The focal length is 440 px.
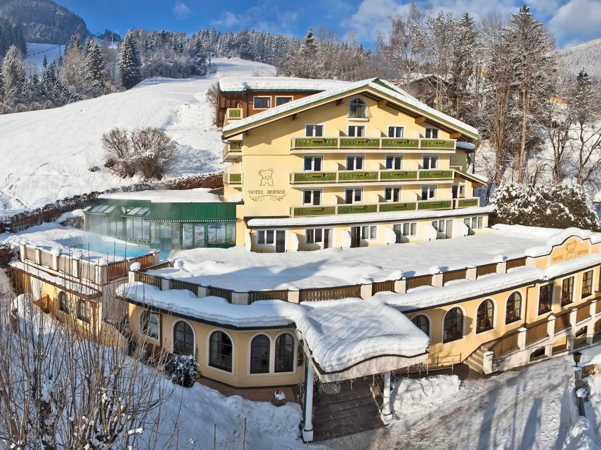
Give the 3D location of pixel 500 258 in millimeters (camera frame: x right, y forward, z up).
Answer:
(10150, 22623, -1733)

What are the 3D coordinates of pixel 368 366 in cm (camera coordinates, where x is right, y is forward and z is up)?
(220, 1442, -461)

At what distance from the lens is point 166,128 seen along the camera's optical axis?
6748 cm

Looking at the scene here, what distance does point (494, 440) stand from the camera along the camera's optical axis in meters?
16.4

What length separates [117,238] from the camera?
1298 inches

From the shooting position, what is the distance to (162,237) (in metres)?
29.5

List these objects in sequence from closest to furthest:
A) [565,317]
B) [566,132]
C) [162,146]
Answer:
[565,317]
[566,132]
[162,146]

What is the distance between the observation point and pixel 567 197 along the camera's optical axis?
3343cm

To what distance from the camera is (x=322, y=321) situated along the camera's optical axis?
1648 cm

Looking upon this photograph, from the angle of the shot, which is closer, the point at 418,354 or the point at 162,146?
the point at 418,354

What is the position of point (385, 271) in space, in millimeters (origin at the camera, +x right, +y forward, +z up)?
(4256, 22169, -2337)

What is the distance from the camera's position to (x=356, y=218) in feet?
94.9

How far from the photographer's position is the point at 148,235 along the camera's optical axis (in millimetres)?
30485

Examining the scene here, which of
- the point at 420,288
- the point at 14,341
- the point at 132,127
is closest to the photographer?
the point at 14,341

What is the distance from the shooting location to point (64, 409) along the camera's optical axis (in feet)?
34.9

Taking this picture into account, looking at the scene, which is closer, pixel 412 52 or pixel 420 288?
pixel 420 288

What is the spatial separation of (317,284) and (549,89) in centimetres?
4113

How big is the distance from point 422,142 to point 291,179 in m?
10.1

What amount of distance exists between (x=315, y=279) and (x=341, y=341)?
6499 mm

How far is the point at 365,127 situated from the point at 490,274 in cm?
1351

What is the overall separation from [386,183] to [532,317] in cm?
1233

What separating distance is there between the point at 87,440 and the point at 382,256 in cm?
1975

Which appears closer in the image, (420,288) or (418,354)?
(418,354)
